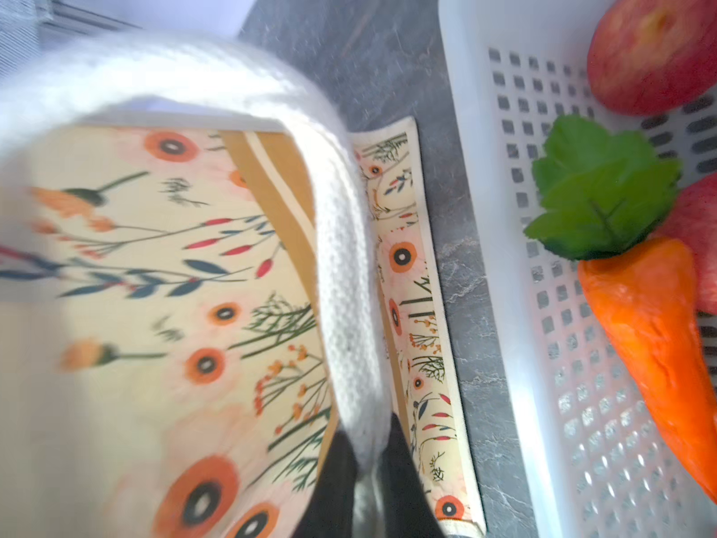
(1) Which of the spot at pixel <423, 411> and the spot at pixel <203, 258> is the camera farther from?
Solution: The spot at pixel <423, 411>
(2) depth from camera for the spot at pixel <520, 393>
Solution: 127 millimeters
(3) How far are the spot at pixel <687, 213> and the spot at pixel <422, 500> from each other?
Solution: 145 millimeters
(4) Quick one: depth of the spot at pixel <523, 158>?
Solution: 131 millimeters
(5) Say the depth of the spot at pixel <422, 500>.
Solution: 63 millimeters
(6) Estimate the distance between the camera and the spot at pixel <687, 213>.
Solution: 116 millimeters
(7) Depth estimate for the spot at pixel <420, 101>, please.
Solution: 274 millimeters
